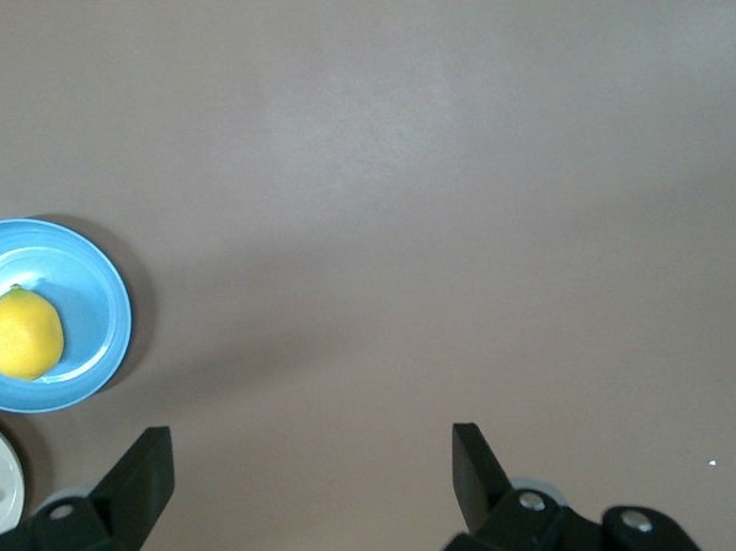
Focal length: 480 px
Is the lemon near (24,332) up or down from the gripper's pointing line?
down
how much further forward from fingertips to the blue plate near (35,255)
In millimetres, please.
325
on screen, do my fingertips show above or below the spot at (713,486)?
above
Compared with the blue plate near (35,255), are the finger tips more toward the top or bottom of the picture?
bottom
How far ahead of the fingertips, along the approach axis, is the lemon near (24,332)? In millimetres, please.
271
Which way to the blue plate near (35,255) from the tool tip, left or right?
left
